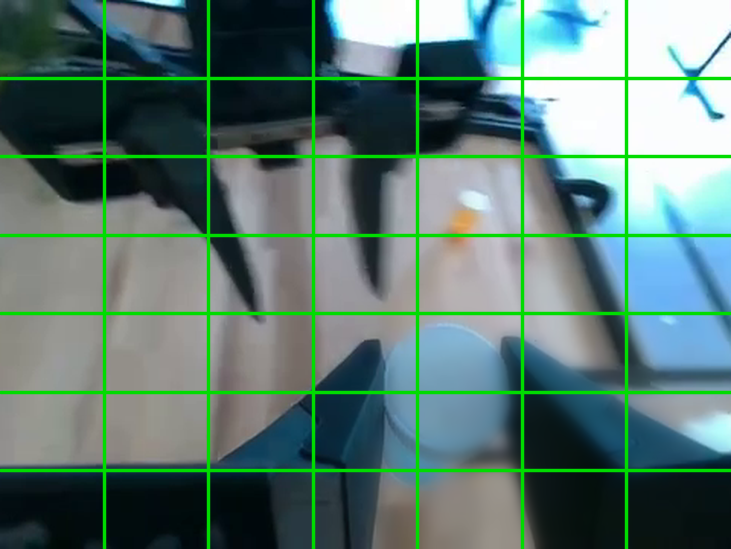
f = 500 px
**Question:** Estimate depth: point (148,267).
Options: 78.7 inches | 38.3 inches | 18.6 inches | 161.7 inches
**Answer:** 18.6 inches

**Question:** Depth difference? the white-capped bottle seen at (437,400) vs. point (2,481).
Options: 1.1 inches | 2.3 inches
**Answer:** 2.3 inches

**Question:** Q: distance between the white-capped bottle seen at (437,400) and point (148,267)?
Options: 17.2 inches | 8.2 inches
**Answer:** 17.2 inches

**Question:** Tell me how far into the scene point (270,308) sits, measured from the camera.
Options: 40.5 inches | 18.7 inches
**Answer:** 18.7 inches

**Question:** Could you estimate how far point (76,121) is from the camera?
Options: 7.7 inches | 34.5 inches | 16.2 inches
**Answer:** 7.7 inches

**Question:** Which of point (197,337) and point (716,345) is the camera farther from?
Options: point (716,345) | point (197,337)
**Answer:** point (716,345)

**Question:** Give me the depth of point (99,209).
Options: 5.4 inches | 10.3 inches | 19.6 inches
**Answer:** 19.6 inches

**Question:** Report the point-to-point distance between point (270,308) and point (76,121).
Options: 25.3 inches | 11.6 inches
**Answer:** 11.6 inches

